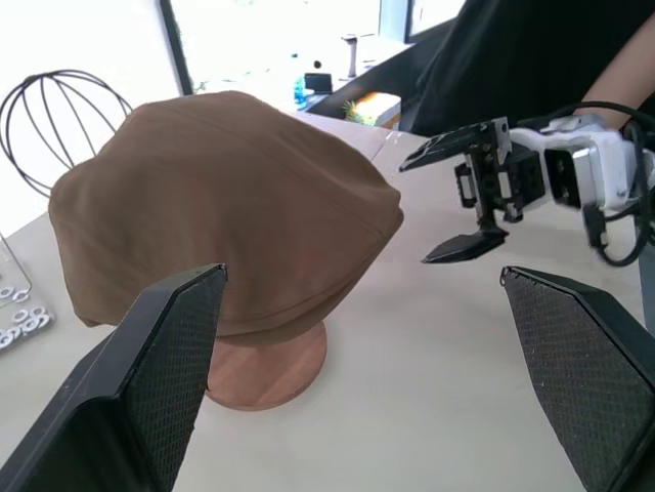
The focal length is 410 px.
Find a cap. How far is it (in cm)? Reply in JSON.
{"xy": [221, 204], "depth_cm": 23.9}
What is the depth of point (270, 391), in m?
0.377
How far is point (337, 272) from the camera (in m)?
0.262
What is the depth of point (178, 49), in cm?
101.2
